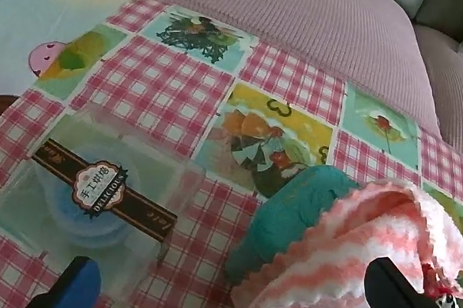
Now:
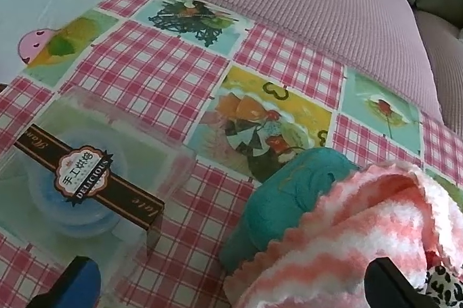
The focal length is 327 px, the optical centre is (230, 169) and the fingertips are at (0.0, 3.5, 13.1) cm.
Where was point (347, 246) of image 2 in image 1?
[346, 256]
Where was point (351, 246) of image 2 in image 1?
[350, 255]
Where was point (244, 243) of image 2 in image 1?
[250, 255]
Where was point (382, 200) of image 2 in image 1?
[378, 215]
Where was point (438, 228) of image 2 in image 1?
[432, 240]
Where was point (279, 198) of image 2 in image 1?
[283, 214]
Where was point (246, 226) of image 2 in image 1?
[252, 239]
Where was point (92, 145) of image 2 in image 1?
[107, 161]
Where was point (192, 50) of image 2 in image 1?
[198, 67]
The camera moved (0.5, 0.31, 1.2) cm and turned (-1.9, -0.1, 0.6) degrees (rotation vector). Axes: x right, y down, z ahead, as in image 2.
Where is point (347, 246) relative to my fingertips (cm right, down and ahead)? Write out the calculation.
In image 1: (346, 256)
Lens distortion: too large to triangulate
Depth by eye ≈ 11.6 cm
Right of the camera ≈ 4.5 cm
Down from the camera ≈ 2.9 cm
Offset = (right, down, depth) - fingertips = (4.5, 2.9, 11.6) - (0.0, 3.5, 13.1) = (4.5, -0.6, -1.5) cm
Between the fingers? maybe
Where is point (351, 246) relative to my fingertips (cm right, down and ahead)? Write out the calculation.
In image 1: (350, 255)
Lens distortion: too large to triangulate
Depth by eye ≈ 11.6 cm
Right of the camera ≈ 4.6 cm
Down from the camera ≈ 2.9 cm
Offset = (right, down, depth) - fingertips = (4.6, 2.9, 11.6) - (0.0, 3.5, 13.1) = (4.6, -0.6, -1.5) cm
Between the fingers? maybe
